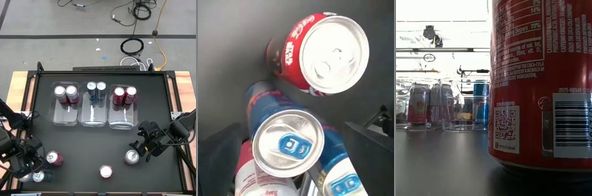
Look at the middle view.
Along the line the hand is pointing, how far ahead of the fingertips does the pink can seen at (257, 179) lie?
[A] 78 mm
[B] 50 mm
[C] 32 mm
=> C
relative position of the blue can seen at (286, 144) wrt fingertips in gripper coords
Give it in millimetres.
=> Left: 2 mm, down: 17 mm, forward: 11 mm.
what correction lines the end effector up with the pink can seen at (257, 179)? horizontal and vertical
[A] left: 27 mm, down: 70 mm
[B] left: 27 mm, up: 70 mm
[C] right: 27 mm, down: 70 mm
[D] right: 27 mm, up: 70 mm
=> A
